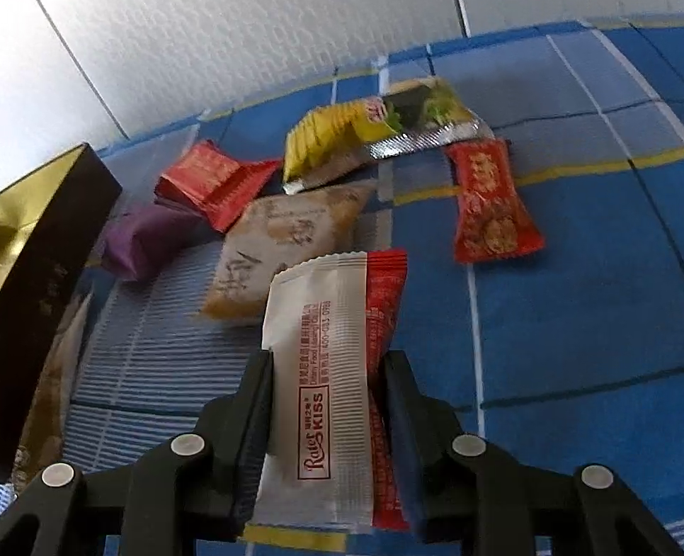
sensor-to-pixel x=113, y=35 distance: 0.35 m
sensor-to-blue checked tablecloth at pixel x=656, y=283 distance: 0.14 m
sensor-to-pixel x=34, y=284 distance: 0.24 m
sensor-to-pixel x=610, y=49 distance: 0.24 m
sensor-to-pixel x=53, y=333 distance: 0.25 m
